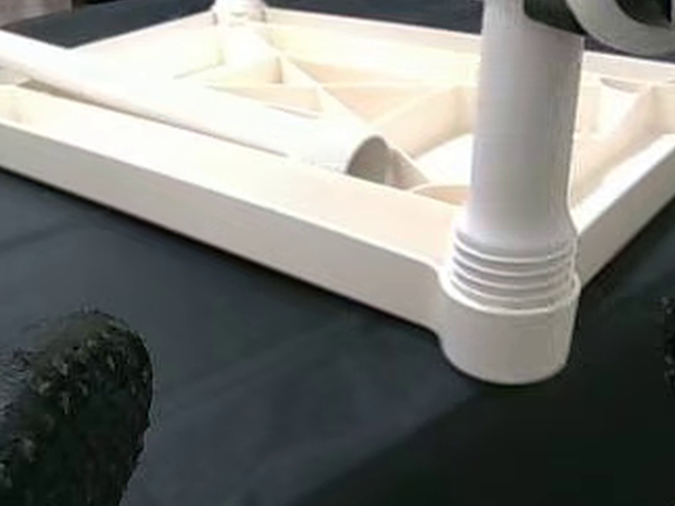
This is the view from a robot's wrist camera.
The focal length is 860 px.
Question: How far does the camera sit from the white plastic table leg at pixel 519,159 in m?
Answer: ~0.285 m.

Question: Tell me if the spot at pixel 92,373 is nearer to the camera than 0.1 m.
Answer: Yes.

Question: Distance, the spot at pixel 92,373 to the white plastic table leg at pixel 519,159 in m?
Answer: ~0.223 m.

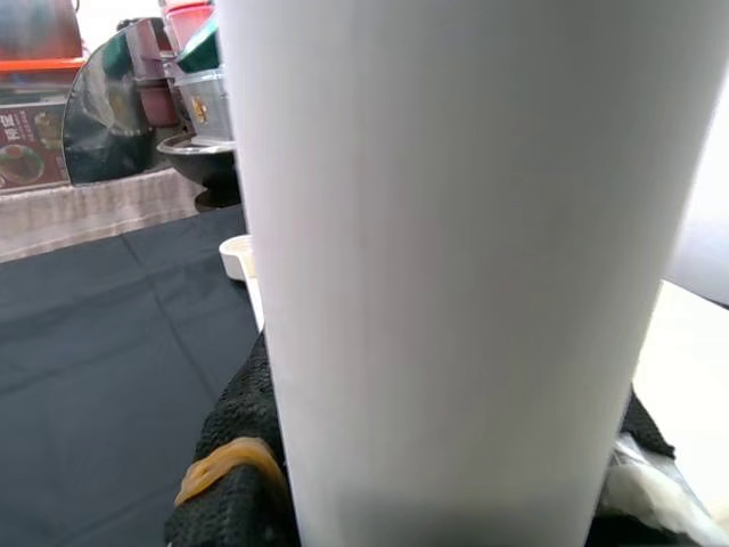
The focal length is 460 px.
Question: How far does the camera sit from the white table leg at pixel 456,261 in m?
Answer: ~0.055 m.

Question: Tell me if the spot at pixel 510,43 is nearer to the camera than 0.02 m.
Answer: No.

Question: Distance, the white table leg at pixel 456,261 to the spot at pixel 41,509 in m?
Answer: ~0.342 m.

